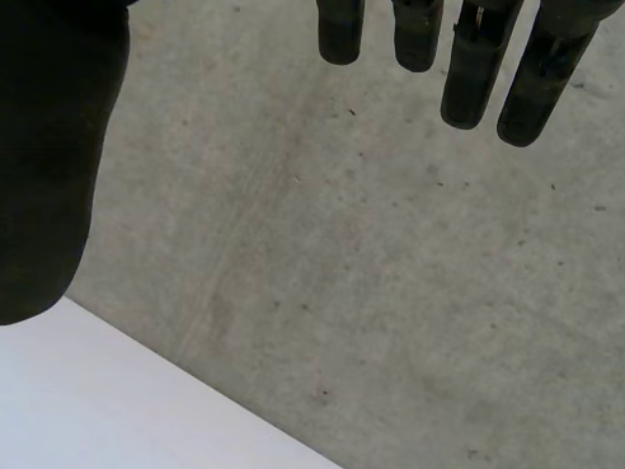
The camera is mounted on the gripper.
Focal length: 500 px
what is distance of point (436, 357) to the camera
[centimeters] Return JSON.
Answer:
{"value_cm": 63}
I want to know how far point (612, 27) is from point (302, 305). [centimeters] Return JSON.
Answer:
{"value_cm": 50}
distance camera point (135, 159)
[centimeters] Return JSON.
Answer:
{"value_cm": 73}
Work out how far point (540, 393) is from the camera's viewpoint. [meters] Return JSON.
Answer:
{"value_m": 0.60}
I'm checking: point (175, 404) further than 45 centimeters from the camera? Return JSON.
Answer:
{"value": true}
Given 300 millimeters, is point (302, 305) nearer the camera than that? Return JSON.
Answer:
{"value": false}
